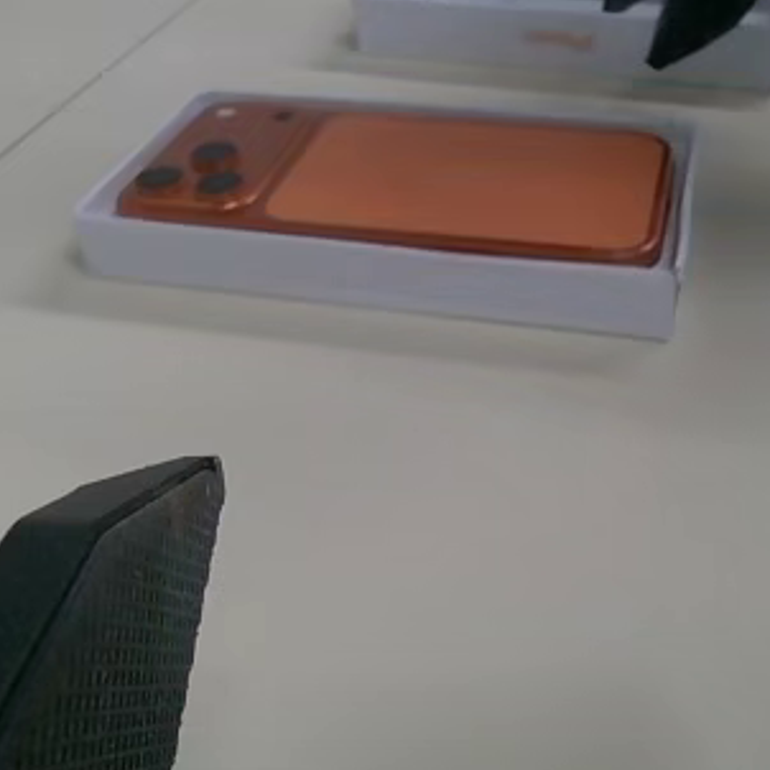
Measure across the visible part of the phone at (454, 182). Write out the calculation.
Actual span ≈ 15.5 cm
Endpoints: (155, 156), (671, 201)
Apparent span = sqrt((671 - 155)^2 + (201 - 156)^2) = 518 px
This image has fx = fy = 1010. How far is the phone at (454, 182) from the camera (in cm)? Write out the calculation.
Depth = focal length * actual span / apparent span = 1010 * 15.5 / 518 = 30.2 cm
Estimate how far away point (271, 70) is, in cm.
40.6
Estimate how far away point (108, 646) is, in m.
0.07
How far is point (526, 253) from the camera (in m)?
0.27
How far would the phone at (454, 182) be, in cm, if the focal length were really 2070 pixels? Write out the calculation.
Depth = focal length * actual span / apparent span = 2070 * 15.5 / 518 = 61.9 cm
